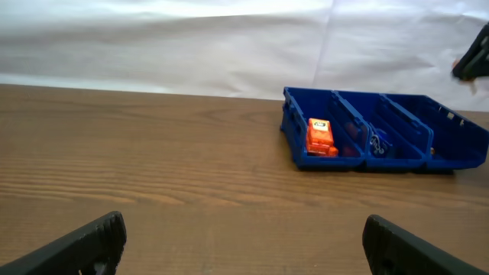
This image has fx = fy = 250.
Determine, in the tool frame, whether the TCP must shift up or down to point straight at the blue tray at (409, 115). down
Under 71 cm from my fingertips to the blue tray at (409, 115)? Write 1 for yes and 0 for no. 1
